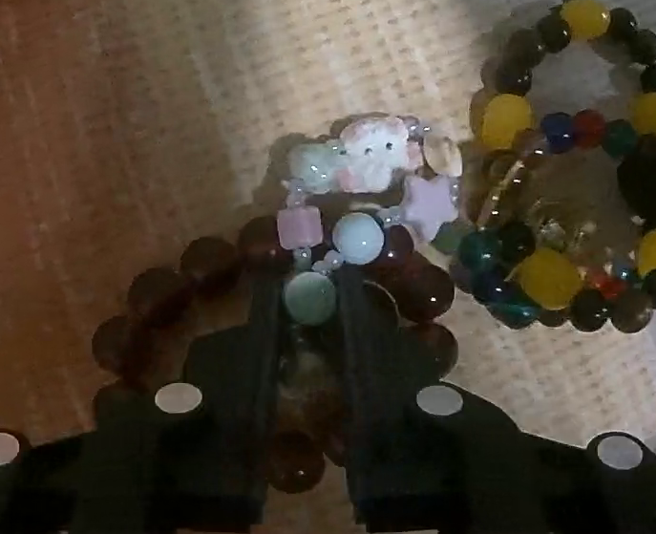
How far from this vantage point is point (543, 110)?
13.5cm

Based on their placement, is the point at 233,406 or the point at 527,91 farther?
the point at 527,91

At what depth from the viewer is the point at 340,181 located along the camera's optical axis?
0.126 metres

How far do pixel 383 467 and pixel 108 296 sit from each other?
7.4cm

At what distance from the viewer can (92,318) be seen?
12.0 centimetres

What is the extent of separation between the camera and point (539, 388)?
0.131 metres

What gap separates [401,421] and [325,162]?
6.3cm

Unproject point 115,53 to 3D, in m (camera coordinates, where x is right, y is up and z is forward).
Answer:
(-0.051, 0.050, 0.127)

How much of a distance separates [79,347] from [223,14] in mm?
84

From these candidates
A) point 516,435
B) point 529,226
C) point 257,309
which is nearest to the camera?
point 516,435

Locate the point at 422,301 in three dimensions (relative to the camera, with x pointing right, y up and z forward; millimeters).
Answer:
(20, -8, 127)

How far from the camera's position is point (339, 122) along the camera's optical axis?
0.131 metres

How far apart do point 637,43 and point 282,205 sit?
106 mm

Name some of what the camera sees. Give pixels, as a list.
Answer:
- beaded bracelets (573,176)

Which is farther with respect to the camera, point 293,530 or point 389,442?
point 293,530

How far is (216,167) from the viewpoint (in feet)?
0.418

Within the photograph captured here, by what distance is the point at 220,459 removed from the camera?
76 millimetres

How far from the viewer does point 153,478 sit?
6.9cm
